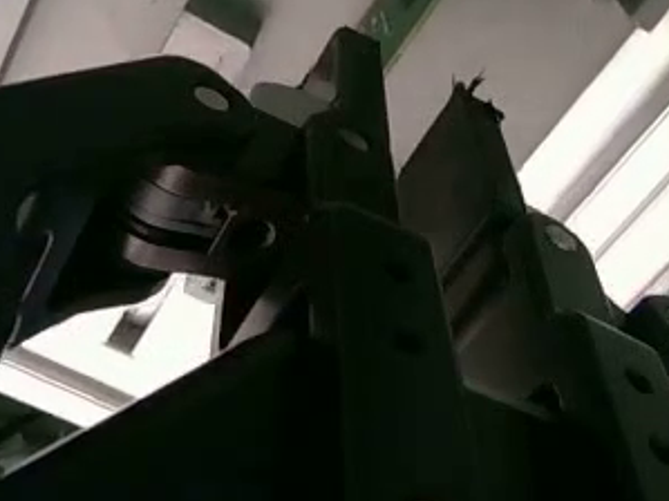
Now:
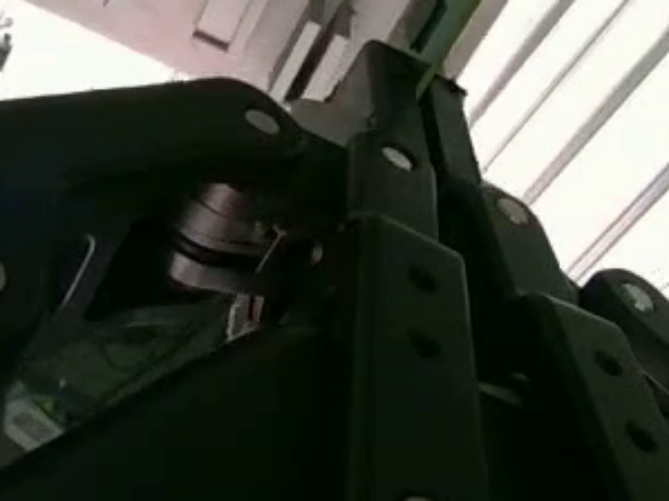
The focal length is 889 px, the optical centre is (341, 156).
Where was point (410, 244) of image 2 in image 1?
on the gripper
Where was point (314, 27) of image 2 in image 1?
hidden
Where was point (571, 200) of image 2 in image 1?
hidden
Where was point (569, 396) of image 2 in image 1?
on the gripper
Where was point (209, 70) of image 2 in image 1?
hidden
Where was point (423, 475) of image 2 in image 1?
on the gripper
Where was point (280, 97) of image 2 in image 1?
hidden
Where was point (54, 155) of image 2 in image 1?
on the gripper
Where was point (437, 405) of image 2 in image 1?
on the gripper
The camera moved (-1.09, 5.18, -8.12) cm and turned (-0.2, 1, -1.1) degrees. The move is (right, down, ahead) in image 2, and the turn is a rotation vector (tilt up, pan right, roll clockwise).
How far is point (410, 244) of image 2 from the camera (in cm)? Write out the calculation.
Match in image 1: it moves with the camera, so can't triangulate
Depth by eye ~ 9.7 cm
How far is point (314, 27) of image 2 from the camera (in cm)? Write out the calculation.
Match in image 1: hidden, so can't triangulate
Depth by eye ~ 28.5 cm
